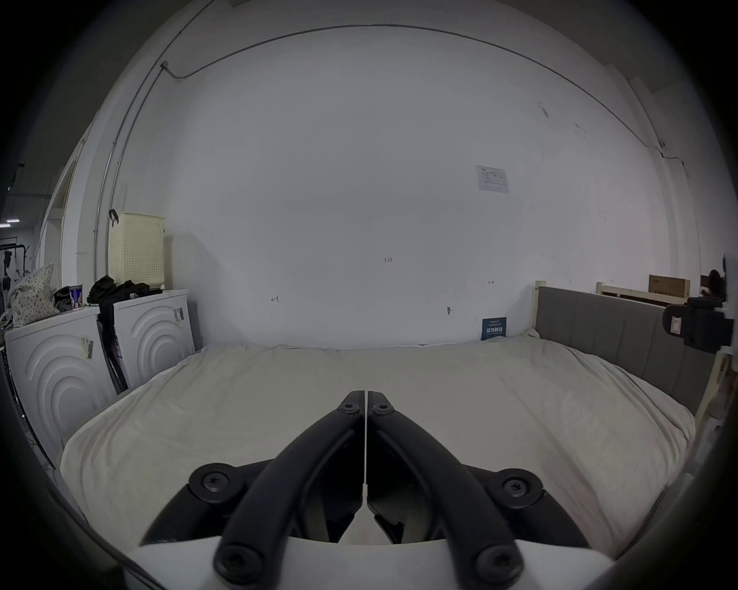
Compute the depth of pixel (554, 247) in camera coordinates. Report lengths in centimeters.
Approximately 111.6 centimeters.
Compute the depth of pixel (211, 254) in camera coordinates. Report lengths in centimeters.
Approximately 114.1 centimeters.
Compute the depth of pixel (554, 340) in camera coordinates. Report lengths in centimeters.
Approximately 88.1 centimeters.
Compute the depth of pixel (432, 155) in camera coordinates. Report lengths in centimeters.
Approximately 106.4 centimeters.
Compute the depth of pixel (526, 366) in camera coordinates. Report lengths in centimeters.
Approximately 72.2 centimeters.
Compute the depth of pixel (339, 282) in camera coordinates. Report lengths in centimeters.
Approximately 115.6 centimeters.
